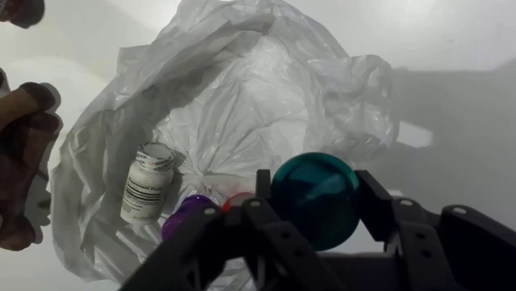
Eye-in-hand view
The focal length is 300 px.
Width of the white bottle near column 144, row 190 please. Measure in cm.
4.2 cm
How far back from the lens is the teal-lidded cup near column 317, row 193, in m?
0.158 m
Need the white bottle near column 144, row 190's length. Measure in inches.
3.6 in
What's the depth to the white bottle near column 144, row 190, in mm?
307 mm
